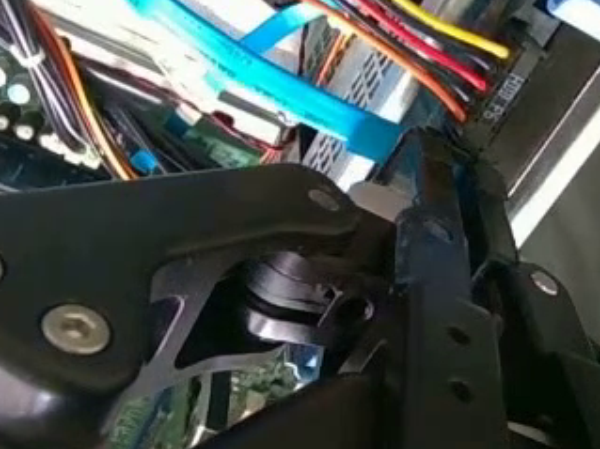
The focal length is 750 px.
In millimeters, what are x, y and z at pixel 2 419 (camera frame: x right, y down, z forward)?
(-26, 18, 70)

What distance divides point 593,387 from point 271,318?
4.5cm

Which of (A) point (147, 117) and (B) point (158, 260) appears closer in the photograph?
(B) point (158, 260)

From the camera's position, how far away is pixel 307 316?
110 mm

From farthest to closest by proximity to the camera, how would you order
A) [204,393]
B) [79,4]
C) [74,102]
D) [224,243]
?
[204,393]
[79,4]
[74,102]
[224,243]

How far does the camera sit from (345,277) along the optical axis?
0.11 m

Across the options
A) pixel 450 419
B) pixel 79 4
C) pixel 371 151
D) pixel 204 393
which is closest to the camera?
pixel 450 419

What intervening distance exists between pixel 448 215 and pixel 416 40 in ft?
0.13

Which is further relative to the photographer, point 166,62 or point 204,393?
point 204,393

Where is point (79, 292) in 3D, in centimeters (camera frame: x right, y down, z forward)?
(-2.2, 0.7, 7.8)

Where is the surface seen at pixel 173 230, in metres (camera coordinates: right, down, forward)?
(-0.015, 0.001, 0.092)

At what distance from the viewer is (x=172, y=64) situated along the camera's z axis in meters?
0.24

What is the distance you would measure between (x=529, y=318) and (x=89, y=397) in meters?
0.07

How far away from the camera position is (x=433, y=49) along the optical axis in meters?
0.14

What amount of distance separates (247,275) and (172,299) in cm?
1.6

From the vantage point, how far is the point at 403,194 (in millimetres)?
128

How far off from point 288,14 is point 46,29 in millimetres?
72

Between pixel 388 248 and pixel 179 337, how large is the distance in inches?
1.43

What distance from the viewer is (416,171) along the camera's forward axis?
135 millimetres

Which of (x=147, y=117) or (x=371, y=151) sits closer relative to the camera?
(x=371, y=151)

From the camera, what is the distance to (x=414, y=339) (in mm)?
85

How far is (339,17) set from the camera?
0.14m

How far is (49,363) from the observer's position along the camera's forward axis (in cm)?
6.9
